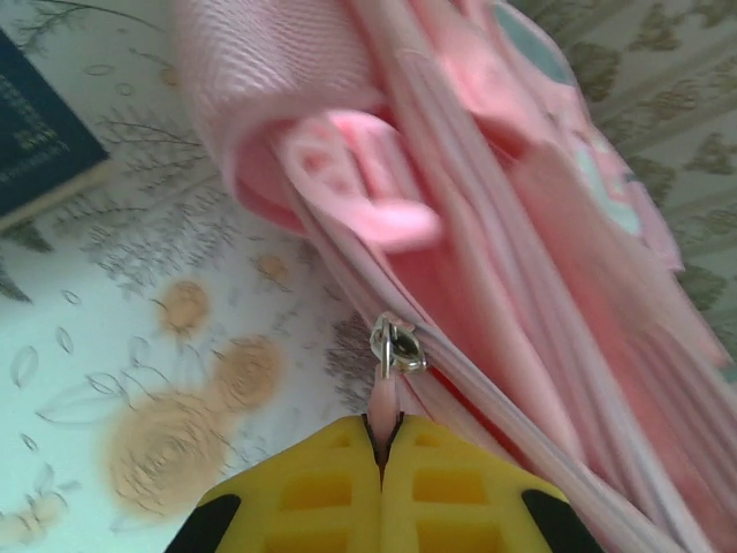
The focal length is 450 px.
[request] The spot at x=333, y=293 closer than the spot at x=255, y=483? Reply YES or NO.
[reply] NO
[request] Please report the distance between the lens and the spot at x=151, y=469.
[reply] 16.2 centimetres
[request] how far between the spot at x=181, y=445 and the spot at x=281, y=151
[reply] 12.5 centimetres
